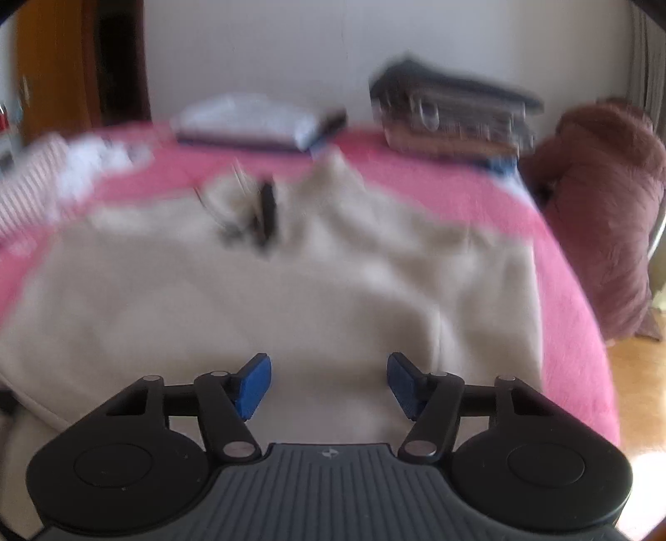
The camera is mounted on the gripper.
What's the 3D distance the spot at (199, 497) to the spot at (398, 134) in inches?
About 20.1 in
Let me know the depth of the spot at (372, 92). (Unit: inches)
About 16.5 in
Can you tell me whether the spot at (160, 55) or the spot at (103, 477) is closer to the camera?
The spot at (103, 477)
Which of the spot at (398, 134) and the spot at (270, 392) is at the greater distance from the camera?
The spot at (398, 134)
